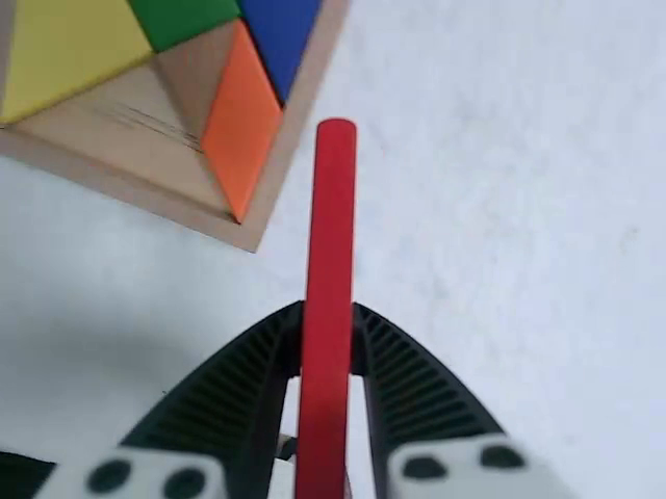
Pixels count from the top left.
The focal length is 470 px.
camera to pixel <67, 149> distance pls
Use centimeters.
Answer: About 18.6 cm
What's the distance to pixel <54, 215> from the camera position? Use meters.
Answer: About 0.197 m
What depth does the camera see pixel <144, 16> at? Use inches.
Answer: About 6.5 in
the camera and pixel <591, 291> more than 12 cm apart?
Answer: Yes
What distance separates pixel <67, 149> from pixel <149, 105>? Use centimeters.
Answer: About 3.8 cm
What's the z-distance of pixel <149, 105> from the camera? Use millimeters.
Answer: About 182 mm
